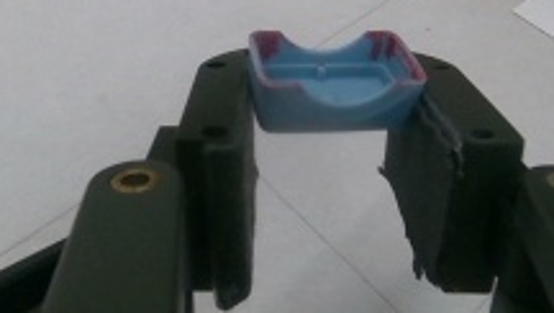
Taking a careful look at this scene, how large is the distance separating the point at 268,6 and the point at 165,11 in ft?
0.121

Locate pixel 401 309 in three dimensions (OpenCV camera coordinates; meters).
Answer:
(0.031, 0.037, 0.137)

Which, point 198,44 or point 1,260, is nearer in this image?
point 1,260

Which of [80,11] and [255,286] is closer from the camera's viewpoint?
[255,286]

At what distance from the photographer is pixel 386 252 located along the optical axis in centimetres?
14.5

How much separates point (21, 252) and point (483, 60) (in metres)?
0.151

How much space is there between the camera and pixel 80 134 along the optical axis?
0.170 metres

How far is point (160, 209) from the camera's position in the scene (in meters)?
0.066

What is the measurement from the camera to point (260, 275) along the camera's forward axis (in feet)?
0.468

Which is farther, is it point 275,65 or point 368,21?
point 368,21

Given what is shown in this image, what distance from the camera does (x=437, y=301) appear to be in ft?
0.451

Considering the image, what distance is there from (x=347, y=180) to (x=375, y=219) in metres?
0.014

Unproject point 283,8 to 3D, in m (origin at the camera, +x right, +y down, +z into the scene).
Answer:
(0.002, -0.053, 0.199)

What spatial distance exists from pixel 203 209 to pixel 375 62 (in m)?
0.032

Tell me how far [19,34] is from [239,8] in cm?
7.8

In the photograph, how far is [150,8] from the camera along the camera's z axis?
201 millimetres

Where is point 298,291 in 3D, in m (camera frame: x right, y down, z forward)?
(0.005, 0.034, 0.140)

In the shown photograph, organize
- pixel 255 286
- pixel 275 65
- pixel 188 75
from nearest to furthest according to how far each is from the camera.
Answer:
pixel 275 65 → pixel 255 286 → pixel 188 75

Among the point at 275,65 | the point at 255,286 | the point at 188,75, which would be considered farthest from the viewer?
the point at 188,75

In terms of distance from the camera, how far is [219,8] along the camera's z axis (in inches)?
7.89

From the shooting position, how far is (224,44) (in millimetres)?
190

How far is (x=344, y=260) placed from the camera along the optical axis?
144 mm
